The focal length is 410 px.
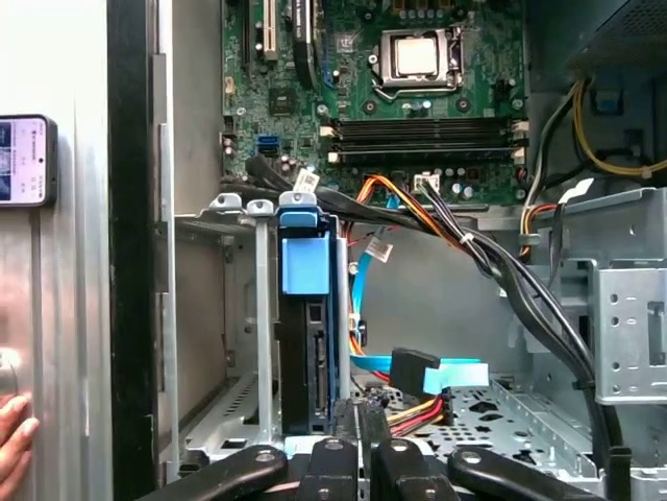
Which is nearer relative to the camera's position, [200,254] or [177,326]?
[177,326]

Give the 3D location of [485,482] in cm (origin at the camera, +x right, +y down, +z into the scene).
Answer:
(3.8, 5.7, 10.2)

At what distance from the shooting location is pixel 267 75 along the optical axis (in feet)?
1.099

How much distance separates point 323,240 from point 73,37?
334 mm

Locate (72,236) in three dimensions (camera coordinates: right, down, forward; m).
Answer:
(-0.228, -0.016, 0.356)

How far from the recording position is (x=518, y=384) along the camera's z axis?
0.337 m

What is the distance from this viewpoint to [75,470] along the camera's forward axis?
356 millimetres

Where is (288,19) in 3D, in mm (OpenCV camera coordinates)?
(-36, -188, 327)

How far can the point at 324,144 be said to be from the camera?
332 millimetres

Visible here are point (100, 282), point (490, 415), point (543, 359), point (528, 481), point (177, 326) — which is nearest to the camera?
point (528, 481)

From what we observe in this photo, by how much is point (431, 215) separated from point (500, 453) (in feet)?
0.498

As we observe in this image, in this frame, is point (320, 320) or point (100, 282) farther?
point (100, 282)

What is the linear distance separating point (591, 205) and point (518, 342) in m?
0.153

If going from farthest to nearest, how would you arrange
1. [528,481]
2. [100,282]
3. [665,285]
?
[100,282] > [665,285] > [528,481]

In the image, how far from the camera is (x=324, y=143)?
33.1 cm

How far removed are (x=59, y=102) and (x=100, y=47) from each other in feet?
0.197

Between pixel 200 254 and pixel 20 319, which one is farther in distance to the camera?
pixel 20 319

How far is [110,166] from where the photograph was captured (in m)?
0.178

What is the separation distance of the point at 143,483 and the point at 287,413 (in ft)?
0.221

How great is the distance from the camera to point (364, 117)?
33.2cm

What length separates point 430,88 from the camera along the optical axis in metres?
0.329

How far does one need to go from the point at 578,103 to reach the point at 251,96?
0.253 metres

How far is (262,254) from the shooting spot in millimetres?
196
